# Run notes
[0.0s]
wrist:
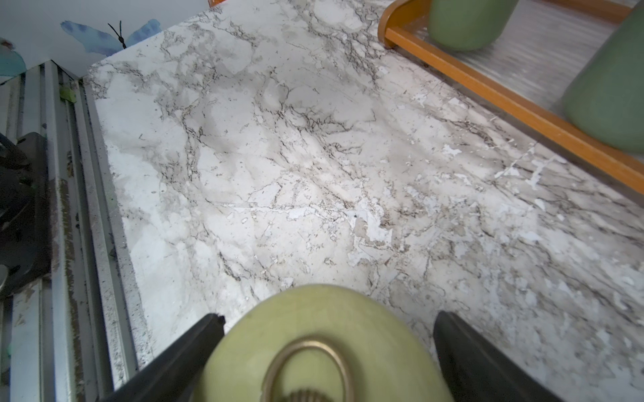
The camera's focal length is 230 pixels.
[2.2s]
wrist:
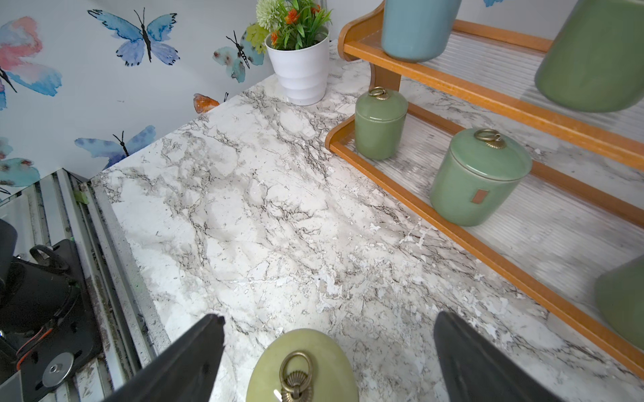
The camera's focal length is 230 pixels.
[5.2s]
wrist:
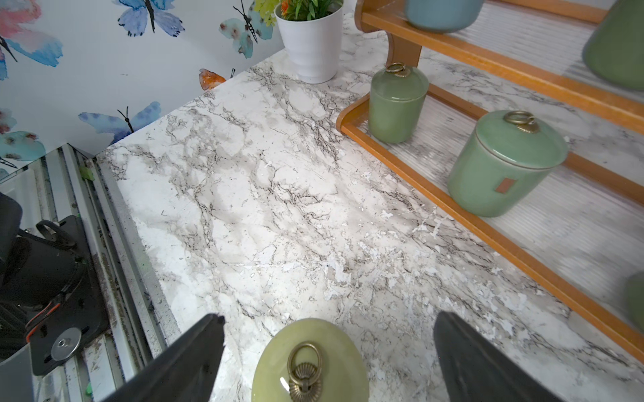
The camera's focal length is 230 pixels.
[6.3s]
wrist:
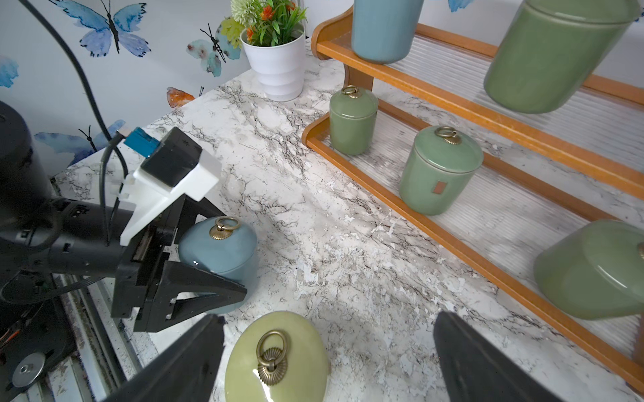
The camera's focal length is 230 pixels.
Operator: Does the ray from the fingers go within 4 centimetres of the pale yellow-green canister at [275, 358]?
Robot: No.
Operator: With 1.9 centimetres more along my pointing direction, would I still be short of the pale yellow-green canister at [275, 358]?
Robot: Yes.
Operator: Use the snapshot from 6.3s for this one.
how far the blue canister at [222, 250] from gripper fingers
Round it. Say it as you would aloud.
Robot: Fifteen centimetres.
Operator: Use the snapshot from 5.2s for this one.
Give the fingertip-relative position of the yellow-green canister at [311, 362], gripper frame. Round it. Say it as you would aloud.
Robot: Left one centimetre / down seven centimetres / forward three centimetres.
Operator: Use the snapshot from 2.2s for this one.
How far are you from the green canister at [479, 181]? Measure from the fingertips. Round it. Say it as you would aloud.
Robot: Twenty-two centimetres.
